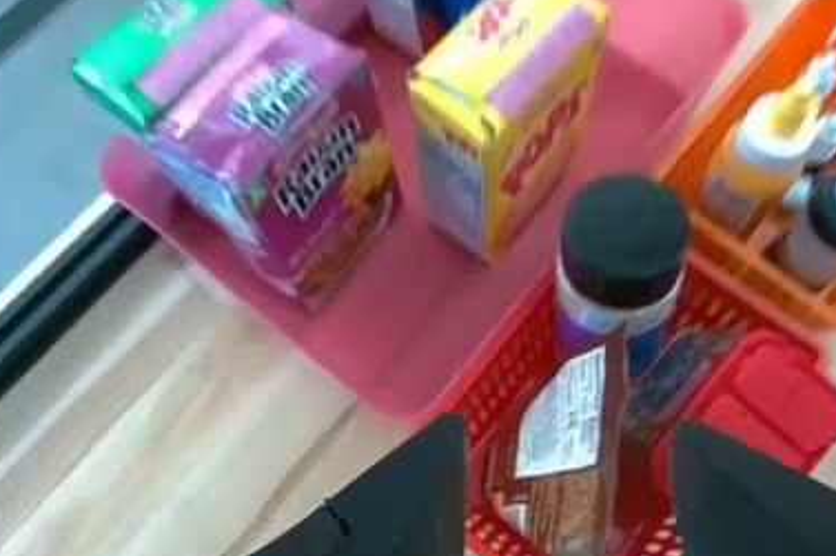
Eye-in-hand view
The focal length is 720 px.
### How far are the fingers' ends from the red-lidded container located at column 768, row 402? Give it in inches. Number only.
6.1

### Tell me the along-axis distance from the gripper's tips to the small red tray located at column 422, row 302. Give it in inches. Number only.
9.6

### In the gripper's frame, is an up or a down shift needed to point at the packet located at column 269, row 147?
up

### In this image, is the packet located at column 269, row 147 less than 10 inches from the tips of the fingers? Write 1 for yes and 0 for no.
1

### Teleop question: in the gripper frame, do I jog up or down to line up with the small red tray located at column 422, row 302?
down

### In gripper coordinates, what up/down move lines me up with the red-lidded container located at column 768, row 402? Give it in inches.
down: 2.1

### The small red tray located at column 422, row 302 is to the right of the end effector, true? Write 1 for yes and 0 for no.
0

